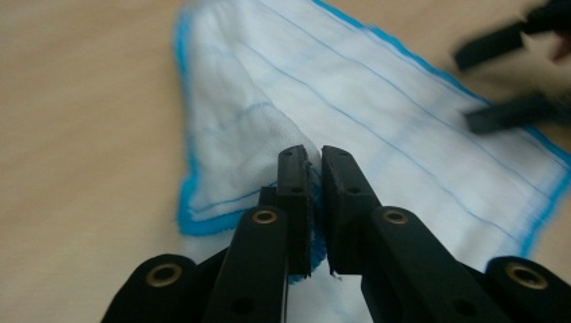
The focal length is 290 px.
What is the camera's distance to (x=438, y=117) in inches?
7.91

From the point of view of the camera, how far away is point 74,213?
14.7 cm

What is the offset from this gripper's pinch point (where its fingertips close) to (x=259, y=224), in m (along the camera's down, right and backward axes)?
(0.008, -0.017, 0.043)

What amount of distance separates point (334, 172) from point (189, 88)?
5.21 inches

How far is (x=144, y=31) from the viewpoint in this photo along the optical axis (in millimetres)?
225

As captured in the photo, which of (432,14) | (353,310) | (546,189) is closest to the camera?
(353,310)

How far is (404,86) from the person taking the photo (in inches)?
8.44

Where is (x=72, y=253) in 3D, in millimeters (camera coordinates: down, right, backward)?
(44, -101, -137)

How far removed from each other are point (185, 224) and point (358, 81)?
0.15m

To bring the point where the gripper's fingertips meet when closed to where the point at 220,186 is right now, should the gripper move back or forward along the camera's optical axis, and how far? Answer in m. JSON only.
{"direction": "forward", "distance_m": 0.034}

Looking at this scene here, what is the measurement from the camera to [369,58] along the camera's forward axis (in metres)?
0.23

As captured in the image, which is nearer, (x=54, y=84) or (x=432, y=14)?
(x=54, y=84)

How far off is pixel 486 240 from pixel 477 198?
0.03m

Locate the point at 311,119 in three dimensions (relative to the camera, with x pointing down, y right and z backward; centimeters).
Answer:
(-2.7, 1.8, -18.9)

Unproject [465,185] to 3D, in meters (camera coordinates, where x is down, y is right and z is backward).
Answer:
(0.014, 0.108, -0.173)

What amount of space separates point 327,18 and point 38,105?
0.733ft

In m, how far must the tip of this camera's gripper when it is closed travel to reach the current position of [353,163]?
0.02

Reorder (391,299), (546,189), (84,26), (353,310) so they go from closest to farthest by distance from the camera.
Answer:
(391,299) → (353,310) → (546,189) → (84,26)

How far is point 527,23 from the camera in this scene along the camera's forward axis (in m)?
0.18

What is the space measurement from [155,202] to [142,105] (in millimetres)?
71

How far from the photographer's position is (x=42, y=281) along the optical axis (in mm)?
130

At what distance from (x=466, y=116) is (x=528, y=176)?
0.05 metres

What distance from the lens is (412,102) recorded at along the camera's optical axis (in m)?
0.21

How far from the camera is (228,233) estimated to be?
0.14m

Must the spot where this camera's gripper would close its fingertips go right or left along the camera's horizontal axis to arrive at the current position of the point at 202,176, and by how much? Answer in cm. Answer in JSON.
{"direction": "left", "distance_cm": 5.4}

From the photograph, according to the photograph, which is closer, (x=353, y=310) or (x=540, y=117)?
(x=353, y=310)

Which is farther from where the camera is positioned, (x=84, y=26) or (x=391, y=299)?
(x=84, y=26)
